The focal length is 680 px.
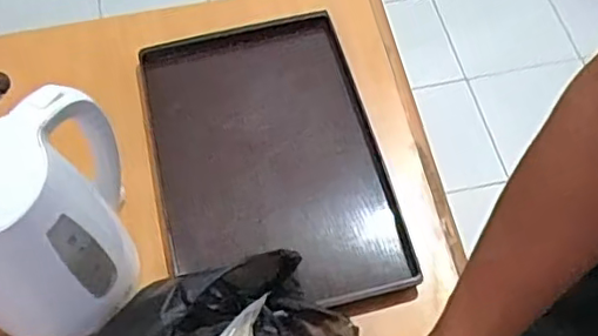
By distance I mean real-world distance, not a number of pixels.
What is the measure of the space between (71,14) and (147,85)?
1322 mm

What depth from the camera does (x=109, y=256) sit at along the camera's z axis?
0.608m

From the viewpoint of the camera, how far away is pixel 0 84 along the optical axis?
82.8 cm

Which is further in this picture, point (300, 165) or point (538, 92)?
point (538, 92)

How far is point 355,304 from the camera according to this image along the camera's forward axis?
0.660 metres

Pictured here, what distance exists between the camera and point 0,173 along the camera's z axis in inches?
20.37

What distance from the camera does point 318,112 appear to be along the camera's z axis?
2.627ft

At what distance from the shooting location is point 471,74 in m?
1.673

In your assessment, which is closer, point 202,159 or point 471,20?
point 202,159

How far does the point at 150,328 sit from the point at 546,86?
1363mm

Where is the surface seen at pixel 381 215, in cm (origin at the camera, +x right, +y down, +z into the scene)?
(8.6, 5.0, 71.9)

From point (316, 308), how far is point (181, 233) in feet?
0.532

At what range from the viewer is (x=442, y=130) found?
156.7 centimetres

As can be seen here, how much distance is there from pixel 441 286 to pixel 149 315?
0.968 ft

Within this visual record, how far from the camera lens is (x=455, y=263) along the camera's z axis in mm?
712

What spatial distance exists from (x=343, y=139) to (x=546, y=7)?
4.056 feet

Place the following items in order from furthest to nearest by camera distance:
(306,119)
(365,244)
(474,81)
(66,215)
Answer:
(474,81) > (306,119) > (365,244) > (66,215)

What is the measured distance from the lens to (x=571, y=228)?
0.405m

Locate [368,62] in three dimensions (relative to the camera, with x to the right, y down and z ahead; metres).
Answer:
(0.083, -0.126, 0.827)

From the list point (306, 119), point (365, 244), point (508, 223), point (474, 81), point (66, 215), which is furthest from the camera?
point (474, 81)

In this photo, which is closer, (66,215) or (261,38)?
(66,215)

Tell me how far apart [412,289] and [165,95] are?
35.3 centimetres

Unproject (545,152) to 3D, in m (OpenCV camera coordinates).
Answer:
(0.146, -0.009, 0.411)
